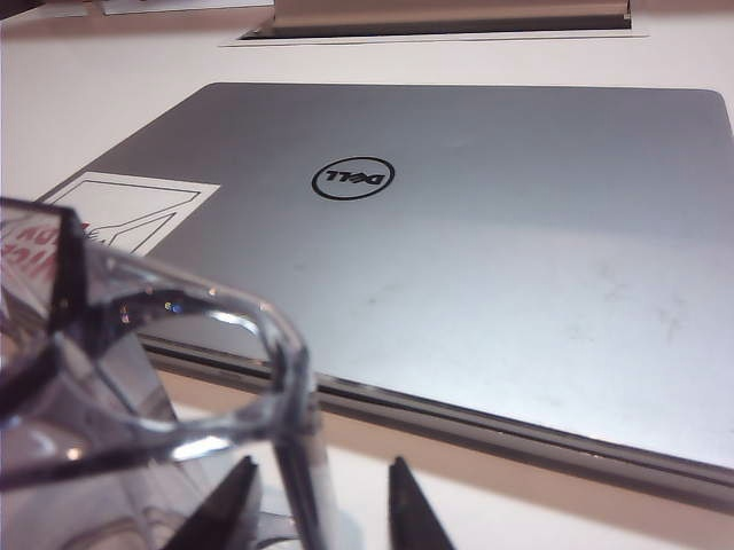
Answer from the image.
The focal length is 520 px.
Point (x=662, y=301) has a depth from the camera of 16.5 cm.
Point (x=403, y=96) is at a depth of 31.7 cm.
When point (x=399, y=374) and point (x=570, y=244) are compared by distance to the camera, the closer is point (x=399, y=374).
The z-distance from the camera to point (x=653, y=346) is 15.3 cm.
